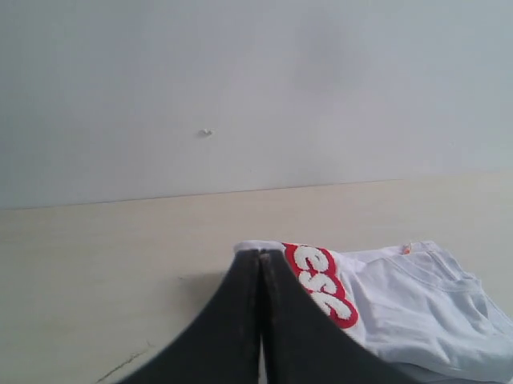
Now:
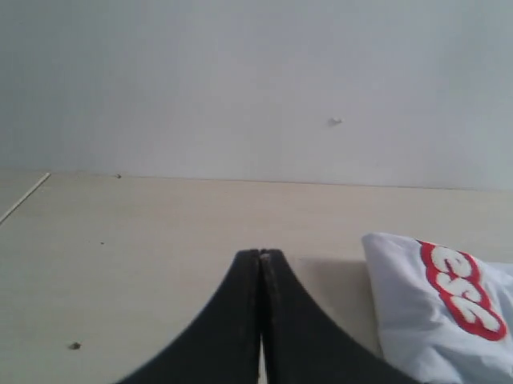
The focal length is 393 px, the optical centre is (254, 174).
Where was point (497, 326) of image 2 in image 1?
[349, 313]
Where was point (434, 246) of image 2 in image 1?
[296, 247]
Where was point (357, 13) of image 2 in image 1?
[210, 28]
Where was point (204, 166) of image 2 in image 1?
[68, 189]
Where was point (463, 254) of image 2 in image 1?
[321, 250]
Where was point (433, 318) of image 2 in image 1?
hidden
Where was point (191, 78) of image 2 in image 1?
[39, 95]
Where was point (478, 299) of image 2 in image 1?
[334, 290]
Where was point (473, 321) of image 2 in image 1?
[329, 313]
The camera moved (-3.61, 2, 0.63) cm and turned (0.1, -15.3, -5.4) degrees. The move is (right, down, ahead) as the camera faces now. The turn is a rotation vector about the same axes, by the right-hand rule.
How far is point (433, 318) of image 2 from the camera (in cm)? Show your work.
Match in image 1: hidden, so can't triangulate
Estimated depth: about 37.9 cm
